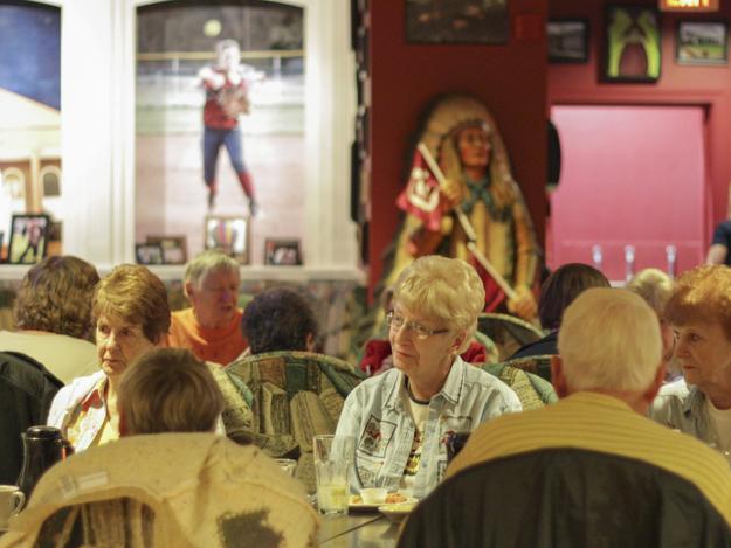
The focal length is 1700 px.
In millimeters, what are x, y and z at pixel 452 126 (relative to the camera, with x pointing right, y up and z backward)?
(480, 817, -9442)

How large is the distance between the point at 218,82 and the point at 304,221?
110cm

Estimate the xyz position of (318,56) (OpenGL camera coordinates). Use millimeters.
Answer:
(-311, 1448, -11383)

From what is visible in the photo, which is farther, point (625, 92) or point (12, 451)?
point (625, 92)

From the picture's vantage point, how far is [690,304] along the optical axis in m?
3.86

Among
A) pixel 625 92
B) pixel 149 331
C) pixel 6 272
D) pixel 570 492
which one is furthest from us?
pixel 625 92

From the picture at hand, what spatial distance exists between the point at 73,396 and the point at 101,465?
66.9 inches

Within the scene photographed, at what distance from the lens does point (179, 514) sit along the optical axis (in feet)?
8.67

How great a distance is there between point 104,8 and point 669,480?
936 cm

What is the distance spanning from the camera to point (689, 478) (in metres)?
2.57

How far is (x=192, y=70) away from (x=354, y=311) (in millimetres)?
2031

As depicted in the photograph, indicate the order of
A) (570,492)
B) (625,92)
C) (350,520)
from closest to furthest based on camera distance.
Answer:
(570,492)
(350,520)
(625,92)

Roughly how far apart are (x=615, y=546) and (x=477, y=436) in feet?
0.98

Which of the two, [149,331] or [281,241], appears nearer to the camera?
[149,331]

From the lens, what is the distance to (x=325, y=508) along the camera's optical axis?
3.62 m

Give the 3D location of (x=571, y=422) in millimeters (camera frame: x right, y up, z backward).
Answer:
(322, -232, -2650)

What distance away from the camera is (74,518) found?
2714 millimetres

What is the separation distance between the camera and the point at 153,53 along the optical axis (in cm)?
1151

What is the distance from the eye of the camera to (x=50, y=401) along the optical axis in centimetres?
464

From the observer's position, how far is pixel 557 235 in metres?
15.0

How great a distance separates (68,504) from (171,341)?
13.7ft

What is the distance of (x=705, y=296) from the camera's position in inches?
151

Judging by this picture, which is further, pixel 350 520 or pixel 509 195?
pixel 509 195
